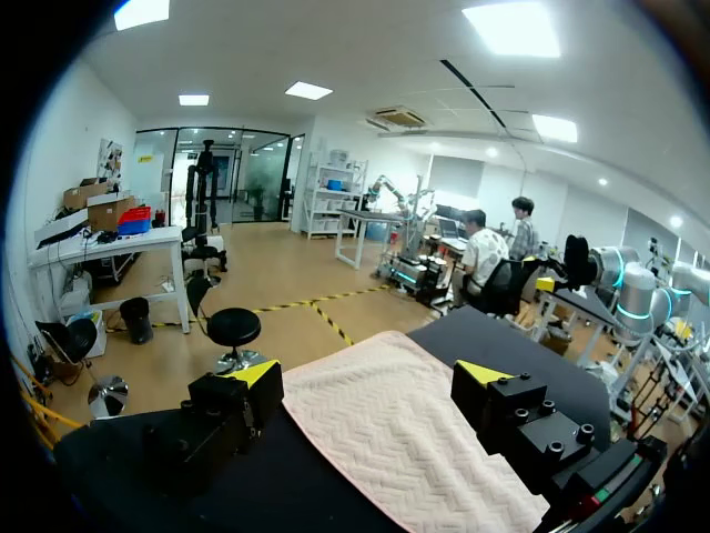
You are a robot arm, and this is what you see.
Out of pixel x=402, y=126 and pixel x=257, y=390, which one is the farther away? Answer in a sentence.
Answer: Pixel x=402, y=126 lies farther out.
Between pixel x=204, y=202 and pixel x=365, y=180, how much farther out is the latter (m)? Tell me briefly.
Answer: By about 1.97m.
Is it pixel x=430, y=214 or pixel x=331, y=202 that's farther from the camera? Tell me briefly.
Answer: Farther: pixel x=331, y=202
